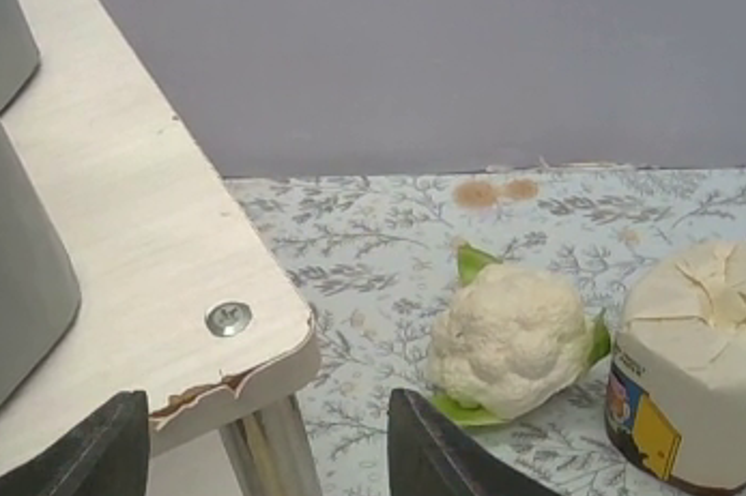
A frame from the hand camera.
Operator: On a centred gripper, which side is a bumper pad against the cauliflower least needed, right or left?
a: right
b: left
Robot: b
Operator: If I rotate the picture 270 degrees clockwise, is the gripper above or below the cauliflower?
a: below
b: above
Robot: a
